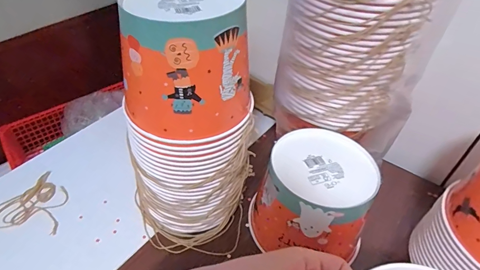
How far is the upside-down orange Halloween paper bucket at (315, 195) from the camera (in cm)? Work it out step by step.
Opposite edges: (315, 128), (273, 250)
Actual size ≈ 17.8 cm
Size in pixels = √((315 − 273)² + (250 − 128)²) = 129 px
Focal length ≈ 320 px
Depth = focal length × actual size / size in pixels = 320 × 17.8 / 129 = 44.2 cm
